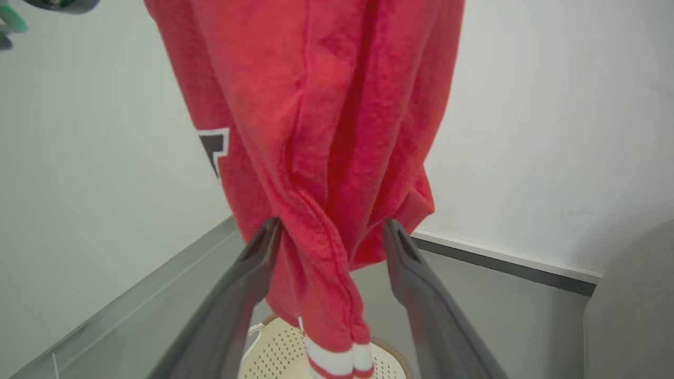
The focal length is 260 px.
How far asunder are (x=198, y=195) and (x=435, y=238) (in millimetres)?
713

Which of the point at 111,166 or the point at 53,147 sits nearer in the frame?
the point at 53,147

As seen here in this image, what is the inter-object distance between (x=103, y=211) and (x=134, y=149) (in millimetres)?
163

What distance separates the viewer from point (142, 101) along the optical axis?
59.4 cm

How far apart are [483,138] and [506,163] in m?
0.07

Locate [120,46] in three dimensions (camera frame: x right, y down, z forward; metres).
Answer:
(-0.464, -0.361, 0.535)

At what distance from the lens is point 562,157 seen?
17.26 inches

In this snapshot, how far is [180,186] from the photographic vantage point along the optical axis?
28.64 inches

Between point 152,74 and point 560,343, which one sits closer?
point 560,343

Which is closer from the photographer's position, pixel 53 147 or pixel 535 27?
pixel 535 27

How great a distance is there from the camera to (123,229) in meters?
0.63

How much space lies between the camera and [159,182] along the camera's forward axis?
26.55 inches

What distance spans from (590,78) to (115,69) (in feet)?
2.92

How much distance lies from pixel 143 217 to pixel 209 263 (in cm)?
23.3

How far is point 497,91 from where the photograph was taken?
44.4cm

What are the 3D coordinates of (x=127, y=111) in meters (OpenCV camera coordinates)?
(-0.476, -0.229, 0.576)

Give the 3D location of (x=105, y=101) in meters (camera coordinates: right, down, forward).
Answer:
(-0.495, -0.238, 0.537)

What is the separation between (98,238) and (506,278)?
994 millimetres

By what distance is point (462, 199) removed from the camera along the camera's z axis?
607 millimetres

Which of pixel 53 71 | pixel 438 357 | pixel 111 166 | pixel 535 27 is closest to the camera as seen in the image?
pixel 438 357

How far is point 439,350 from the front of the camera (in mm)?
61

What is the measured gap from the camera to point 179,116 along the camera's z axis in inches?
26.78

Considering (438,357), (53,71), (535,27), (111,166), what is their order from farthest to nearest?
1. (111,166)
2. (53,71)
3. (535,27)
4. (438,357)
